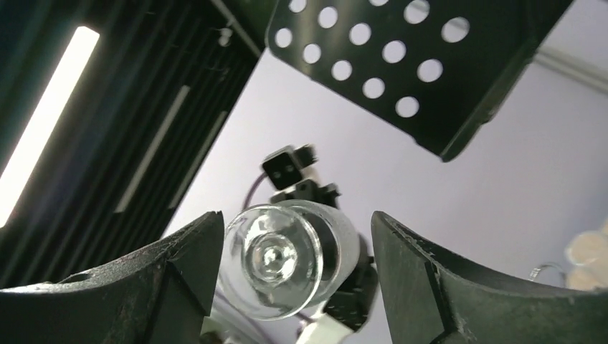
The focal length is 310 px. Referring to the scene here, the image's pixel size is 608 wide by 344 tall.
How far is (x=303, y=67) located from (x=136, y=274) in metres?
0.342

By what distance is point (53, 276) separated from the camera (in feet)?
6.997

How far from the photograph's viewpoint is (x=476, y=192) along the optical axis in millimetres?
777

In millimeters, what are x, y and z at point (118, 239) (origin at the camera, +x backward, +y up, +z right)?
(-2575, -543, -1554)

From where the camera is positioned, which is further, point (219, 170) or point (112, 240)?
point (112, 240)

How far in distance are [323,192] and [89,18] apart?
5.809ft

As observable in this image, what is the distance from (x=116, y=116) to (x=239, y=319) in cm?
164.5

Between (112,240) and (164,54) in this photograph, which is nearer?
(164,54)

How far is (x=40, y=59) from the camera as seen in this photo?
139.3 cm

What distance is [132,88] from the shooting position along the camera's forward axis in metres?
1.938

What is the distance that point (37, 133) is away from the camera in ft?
5.083

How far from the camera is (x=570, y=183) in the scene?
2.426 feet

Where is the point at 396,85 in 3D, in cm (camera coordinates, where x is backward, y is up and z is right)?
(-33.9, 9.7, 10.1)

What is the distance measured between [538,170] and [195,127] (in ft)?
8.447

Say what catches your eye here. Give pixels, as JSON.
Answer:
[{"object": "wine glass", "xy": [272, 259]}]

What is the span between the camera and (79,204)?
79.47 inches

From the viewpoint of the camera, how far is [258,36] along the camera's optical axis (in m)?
2.574

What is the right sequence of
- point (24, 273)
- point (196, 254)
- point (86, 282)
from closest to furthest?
point (86, 282)
point (196, 254)
point (24, 273)
